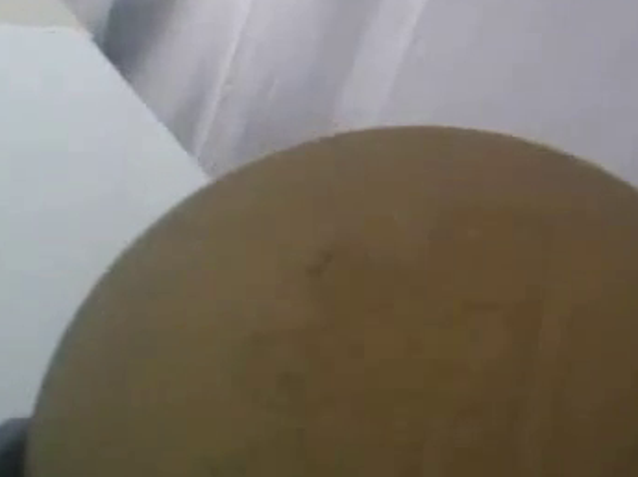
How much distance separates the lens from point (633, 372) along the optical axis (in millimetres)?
101

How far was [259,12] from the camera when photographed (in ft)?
3.650

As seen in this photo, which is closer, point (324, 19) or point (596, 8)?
point (596, 8)

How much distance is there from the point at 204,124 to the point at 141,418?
1.140 metres

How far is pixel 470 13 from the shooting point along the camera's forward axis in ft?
2.812

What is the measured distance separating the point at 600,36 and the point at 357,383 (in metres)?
0.722

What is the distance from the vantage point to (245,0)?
1131 mm

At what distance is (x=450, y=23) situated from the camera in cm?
87.8

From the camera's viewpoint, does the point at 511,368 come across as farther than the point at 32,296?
No

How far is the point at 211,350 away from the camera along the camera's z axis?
0.105 meters

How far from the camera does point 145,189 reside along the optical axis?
3.346 ft

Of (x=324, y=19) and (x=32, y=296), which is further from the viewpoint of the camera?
(x=324, y=19)

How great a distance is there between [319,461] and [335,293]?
0.77 inches

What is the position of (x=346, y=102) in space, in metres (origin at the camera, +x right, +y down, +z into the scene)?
(0.031, -0.152, 1.014)

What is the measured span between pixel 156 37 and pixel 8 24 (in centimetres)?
18.8

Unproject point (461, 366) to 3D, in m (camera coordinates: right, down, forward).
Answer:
(0.016, 0.014, 0.101)

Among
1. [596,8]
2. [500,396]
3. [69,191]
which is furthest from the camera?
[69,191]

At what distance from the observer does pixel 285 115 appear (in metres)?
1.100

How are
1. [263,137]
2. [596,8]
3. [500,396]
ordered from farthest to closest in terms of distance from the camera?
[263,137] → [596,8] → [500,396]

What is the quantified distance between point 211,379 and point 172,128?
1196 millimetres

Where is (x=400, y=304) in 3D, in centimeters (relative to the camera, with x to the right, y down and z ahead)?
(0.9, 0.8, 10.5)

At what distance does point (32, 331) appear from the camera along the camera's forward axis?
0.789 m

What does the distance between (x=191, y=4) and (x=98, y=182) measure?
339mm
